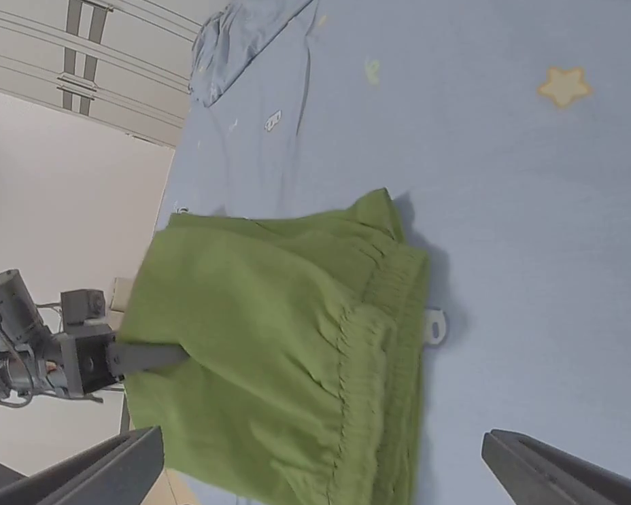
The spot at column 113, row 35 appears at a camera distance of 136.2 centimetres.
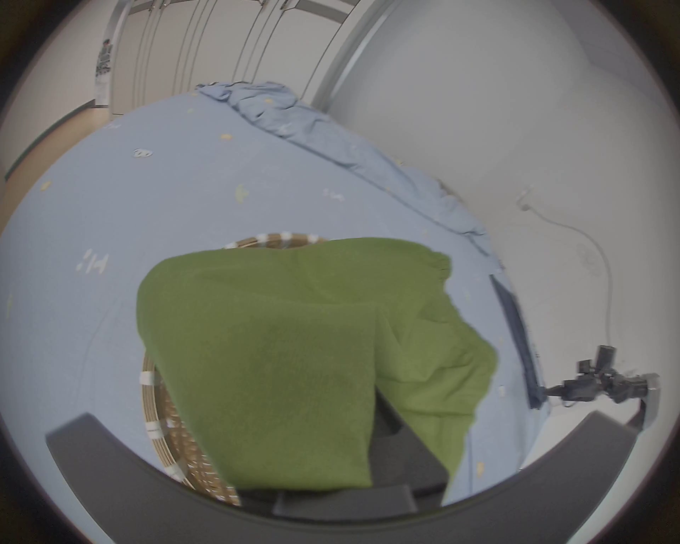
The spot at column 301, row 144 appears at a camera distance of 45.7 centimetres.
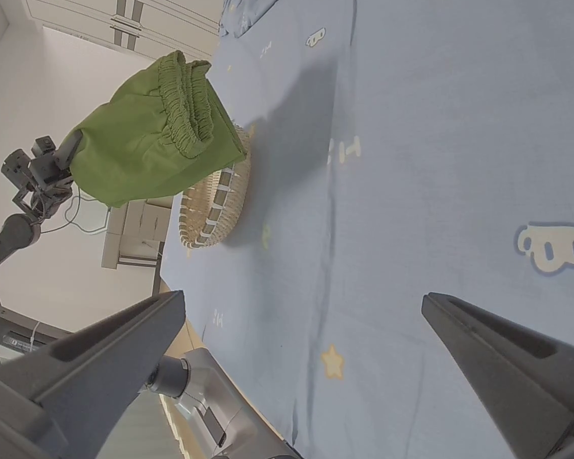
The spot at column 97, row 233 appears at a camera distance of 280.6 centimetres.
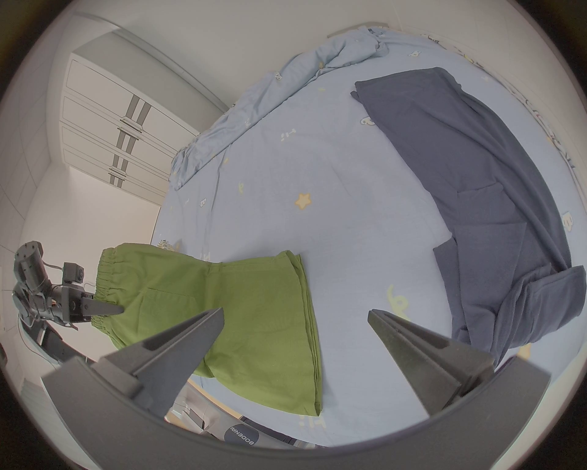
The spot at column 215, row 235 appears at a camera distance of 43.3 centimetres.
